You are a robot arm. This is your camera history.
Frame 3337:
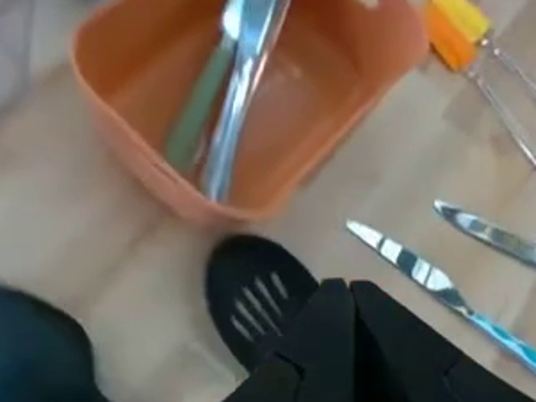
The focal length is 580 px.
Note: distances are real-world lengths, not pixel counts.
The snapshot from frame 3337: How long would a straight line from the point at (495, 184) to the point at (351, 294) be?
About 39.0 cm, straight-line.
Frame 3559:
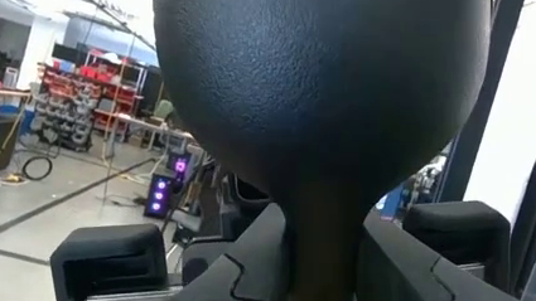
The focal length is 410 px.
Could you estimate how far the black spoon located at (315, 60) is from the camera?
Estimated at 7.5 cm.
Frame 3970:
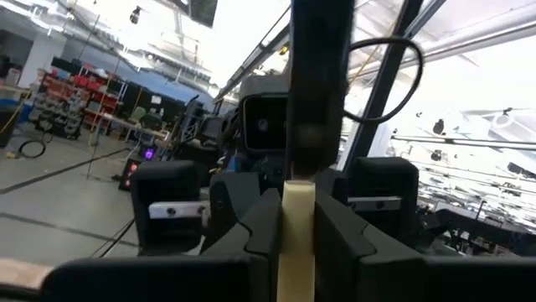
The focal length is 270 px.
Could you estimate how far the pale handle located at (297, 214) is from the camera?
Close to 8.7 cm.
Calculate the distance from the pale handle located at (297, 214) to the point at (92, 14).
600.4 cm or so.
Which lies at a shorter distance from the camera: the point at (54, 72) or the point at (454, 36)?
The closer one is the point at (454, 36).
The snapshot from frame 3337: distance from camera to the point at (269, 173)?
About 39.1 cm.
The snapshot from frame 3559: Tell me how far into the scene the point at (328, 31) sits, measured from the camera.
Close to 7.4 cm.
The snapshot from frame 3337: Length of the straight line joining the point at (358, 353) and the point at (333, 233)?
roughly 31.1 cm
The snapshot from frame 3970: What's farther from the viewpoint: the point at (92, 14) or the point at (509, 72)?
The point at (92, 14), it's more distant.
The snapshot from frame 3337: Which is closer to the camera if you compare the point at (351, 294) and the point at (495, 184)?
The point at (351, 294) is nearer the lens.
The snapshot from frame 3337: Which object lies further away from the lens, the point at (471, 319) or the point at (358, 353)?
the point at (471, 319)
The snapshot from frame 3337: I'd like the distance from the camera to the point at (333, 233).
I'd say 39.4 cm.
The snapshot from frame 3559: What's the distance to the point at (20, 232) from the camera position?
Maybe 312.6 cm.
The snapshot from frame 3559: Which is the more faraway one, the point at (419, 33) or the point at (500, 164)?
the point at (500, 164)
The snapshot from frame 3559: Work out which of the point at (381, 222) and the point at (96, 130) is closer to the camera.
The point at (381, 222) is in front.
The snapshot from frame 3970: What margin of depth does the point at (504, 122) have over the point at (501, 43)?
Around 102.9 cm deeper.
